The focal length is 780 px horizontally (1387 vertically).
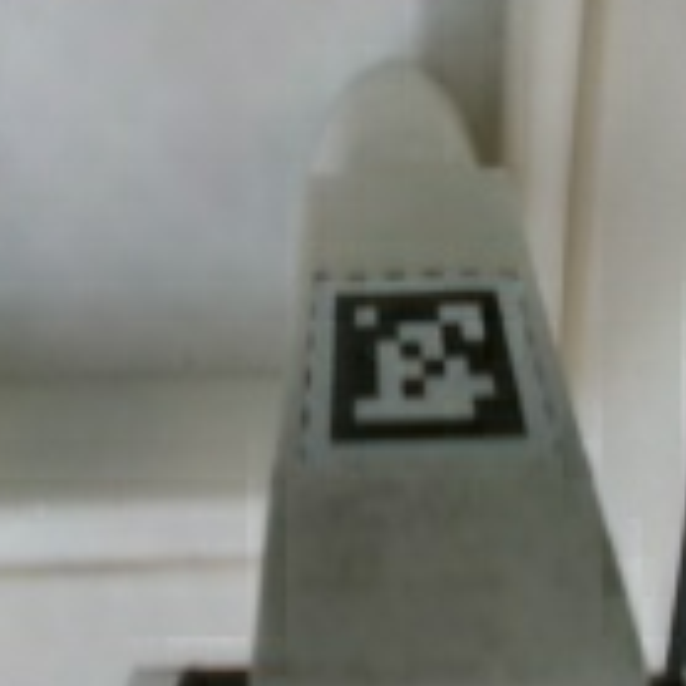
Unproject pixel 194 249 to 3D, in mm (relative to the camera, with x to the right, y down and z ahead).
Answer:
(-29, -10, 155)

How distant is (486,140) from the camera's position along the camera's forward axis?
149 mm

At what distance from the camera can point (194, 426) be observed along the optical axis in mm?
152

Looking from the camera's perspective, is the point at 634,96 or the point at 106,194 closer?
the point at 634,96

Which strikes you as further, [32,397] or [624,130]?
[32,397]

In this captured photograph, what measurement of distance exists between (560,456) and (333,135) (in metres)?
0.077

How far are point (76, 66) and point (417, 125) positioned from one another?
6.3 centimetres

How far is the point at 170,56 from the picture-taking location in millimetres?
145

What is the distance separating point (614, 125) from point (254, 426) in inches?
2.88

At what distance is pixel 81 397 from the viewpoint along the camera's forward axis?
158 mm

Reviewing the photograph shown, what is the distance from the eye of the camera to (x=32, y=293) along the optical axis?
157 millimetres

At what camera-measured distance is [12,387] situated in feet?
0.526

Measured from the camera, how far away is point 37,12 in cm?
14.3

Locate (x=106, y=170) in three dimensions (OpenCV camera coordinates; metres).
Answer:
(-0.045, -0.019, 0.151)

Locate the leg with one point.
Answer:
(421, 387)

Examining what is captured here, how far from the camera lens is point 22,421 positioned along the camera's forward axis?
15.4 cm

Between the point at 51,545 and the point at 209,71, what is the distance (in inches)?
2.18
